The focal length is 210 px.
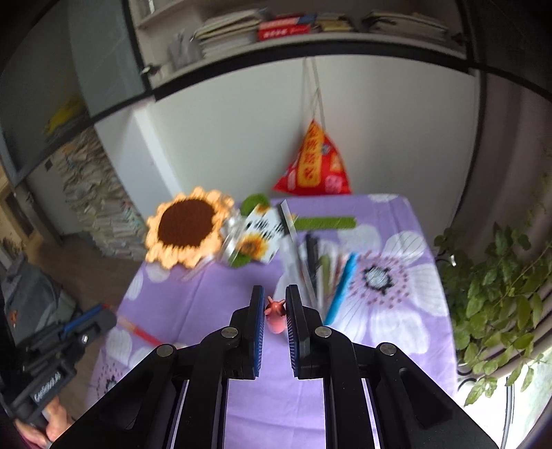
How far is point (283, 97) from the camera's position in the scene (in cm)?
48.1

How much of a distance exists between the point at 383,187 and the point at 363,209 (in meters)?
0.300

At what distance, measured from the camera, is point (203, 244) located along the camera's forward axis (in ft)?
1.230

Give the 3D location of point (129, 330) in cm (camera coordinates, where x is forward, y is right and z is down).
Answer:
(29.8, -26.6, 17.3)

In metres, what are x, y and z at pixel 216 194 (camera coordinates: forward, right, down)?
(0.450, -0.127, -0.091)

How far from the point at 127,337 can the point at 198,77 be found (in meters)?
0.669

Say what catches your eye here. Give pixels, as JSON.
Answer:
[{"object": "leafy plant", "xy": [500, 287]}]

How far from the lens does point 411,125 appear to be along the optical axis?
45.7cm

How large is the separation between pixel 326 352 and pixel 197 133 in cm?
68.1

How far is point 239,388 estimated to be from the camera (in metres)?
0.216

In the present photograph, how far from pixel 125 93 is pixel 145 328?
2.061ft

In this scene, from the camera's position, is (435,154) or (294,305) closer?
(294,305)

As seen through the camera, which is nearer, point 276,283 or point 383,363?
point 383,363

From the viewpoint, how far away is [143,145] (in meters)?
0.556

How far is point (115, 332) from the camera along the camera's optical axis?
295mm

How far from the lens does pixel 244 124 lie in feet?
1.807

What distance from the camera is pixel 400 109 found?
0.433 m

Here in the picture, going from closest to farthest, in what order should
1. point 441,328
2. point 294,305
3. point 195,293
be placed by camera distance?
point 294,305, point 441,328, point 195,293
